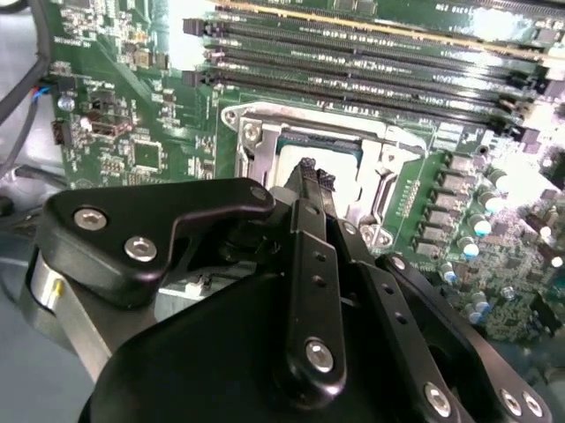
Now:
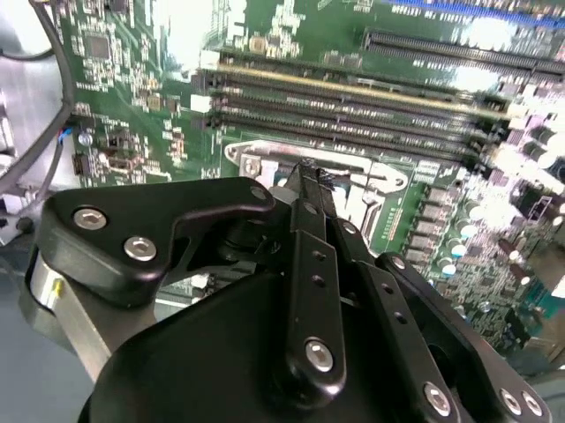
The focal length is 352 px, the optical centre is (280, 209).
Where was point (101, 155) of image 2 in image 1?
[84, 120]
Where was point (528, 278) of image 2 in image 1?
[560, 259]
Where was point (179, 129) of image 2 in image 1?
[171, 91]
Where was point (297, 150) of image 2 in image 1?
[302, 113]
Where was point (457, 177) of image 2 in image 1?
[482, 143]
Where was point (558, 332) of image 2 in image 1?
out of view
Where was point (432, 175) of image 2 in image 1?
[453, 141]
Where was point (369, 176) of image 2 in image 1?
[383, 142]
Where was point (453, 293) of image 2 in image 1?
[473, 278]
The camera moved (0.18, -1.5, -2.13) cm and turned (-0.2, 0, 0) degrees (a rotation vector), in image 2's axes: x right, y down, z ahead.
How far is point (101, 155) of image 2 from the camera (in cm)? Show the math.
Same point in image 1: (84, 120)
Lens distortion: small
Without the rotation = (84, 120) rotated by (0.2, 0, 0) degrees = (84, 119)
Shift in y = 119 − 155 = -36 px
Pixels from centre = 119 − 209 = -90 px
Depth = (focal length × move down − pixels from centre × move ahead) / shift = (352 × (-1.5) − (-90) × (-2.13)) / (-36) = (-528 − 191.7) / (-36) = -719.7 / (-36) = 20.0 cm
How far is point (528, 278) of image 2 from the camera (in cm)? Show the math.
Same point in image 1: (560, 259)
Lens distortion: small
Without the rotation = (560, 259) rotated by (0.2, 0, 0) degrees = (560, 258)
Shift in x = 560 − 528 = 32 px
Pixels from centre = 560 − 280 = 280 px
Depth = (focal length × move right − pixels from centre × move ahead) / shift = (352 × 0.18 − 280 × (-2.13)) / 32 = (63.36 − (-596.4)) / 32 = 659.76 / 32 = 20.6 cm
